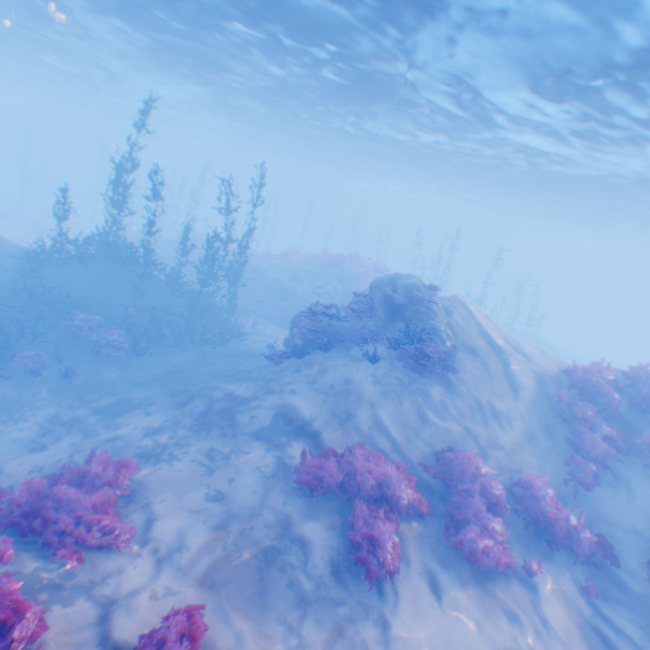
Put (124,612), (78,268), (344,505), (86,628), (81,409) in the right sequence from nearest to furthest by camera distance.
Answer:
(86,628) < (124,612) < (344,505) < (81,409) < (78,268)

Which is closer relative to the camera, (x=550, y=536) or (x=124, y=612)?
(x=124, y=612)

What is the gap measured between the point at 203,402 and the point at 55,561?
6.19 m

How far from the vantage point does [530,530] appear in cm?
1021

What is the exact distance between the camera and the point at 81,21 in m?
25.0

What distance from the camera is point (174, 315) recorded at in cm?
1961

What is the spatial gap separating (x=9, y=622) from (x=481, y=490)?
833cm

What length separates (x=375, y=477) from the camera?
963cm

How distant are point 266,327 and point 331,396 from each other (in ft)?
42.7

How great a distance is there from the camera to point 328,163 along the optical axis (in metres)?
52.5

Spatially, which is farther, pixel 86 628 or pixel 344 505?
pixel 344 505

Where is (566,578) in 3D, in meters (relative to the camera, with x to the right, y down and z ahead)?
(5.15, 5.37, 9.64)

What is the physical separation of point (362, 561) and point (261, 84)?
87.7 feet

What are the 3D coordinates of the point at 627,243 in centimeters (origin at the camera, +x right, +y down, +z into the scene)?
(3538, -953, 5173)

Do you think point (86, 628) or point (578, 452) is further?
point (578, 452)

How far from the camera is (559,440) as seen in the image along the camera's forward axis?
41.2ft

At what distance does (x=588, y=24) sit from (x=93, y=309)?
18539 millimetres

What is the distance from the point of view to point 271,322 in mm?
25470

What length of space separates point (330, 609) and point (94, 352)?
41.9 ft

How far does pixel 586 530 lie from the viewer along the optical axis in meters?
10.3

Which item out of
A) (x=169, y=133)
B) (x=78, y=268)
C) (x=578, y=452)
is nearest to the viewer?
(x=578, y=452)

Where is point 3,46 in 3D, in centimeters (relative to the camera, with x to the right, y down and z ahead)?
(-2353, -2066, 3673)

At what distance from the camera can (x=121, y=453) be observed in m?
11.4
